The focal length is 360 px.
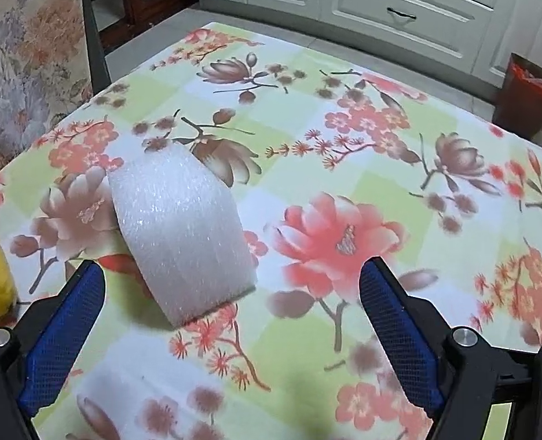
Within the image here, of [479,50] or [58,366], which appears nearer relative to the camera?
[58,366]

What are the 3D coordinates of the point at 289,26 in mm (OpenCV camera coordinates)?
(105, -913, 1523)

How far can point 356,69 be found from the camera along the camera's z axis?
0.318 meters

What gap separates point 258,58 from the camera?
321 mm

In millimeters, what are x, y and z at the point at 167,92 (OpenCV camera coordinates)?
(-88, -109, 284)

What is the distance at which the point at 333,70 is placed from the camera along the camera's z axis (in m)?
0.315

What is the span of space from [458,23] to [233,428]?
1501 millimetres

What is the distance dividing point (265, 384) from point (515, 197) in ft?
0.749

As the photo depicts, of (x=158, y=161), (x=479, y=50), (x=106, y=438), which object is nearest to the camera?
(x=106, y=438)

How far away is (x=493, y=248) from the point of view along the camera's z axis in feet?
0.687

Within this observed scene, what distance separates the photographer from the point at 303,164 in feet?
0.798

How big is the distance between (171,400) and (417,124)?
0.877 feet

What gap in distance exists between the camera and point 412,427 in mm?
148

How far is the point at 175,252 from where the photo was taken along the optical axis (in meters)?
0.154

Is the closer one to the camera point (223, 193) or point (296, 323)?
point (223, 193)

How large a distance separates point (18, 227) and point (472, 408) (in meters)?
0.255

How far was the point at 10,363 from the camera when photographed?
6.1cm
